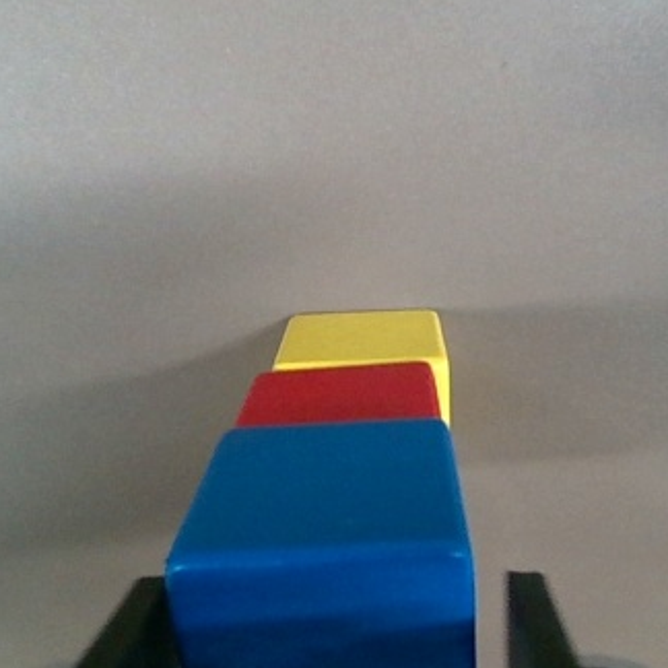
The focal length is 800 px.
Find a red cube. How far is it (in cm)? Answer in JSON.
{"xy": [341, 396], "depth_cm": 19.7}
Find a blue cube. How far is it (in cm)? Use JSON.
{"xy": [324, 613], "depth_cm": 13.0}
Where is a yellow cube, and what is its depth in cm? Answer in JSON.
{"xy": [361, 339], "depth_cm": 23.9}
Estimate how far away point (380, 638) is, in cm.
13.1
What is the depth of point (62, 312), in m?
0.265
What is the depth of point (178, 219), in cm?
25.6
